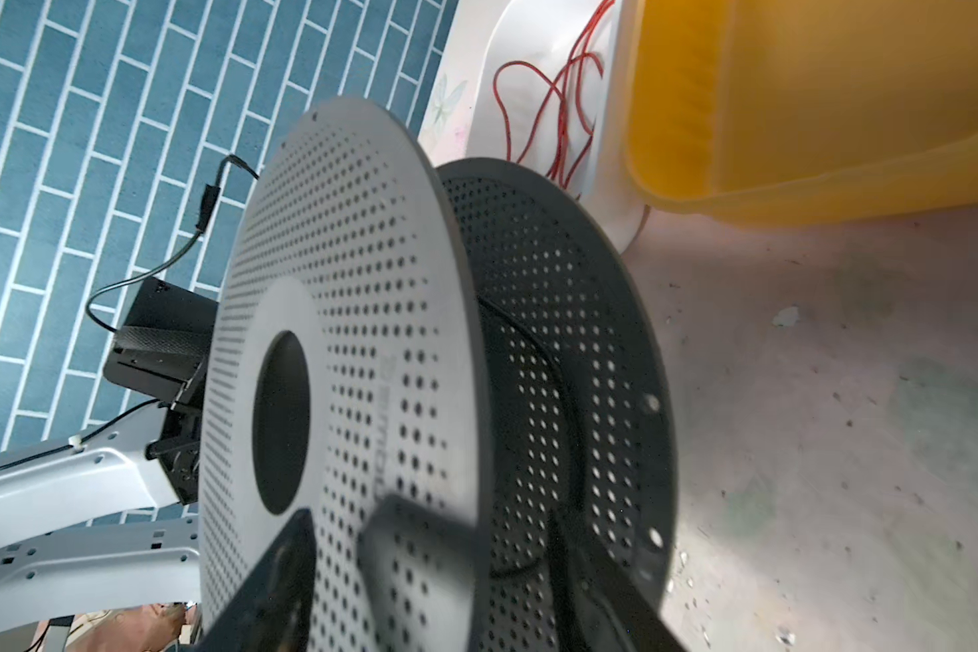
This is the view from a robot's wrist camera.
end-effector offset to the yellow tub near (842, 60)	right 21 centimetres / up 8 centimetres / forward 18 centimetres
